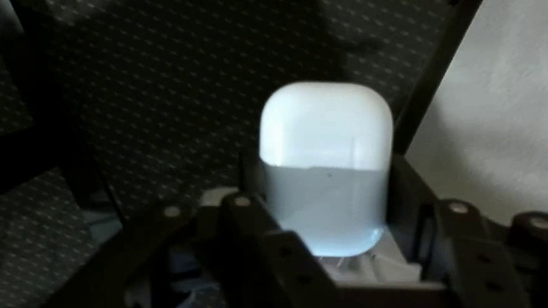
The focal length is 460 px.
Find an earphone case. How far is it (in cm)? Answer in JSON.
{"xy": [325, 126], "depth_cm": 15.1}
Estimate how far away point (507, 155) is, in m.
0.547
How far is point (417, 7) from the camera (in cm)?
90.3
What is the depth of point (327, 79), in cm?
95.3
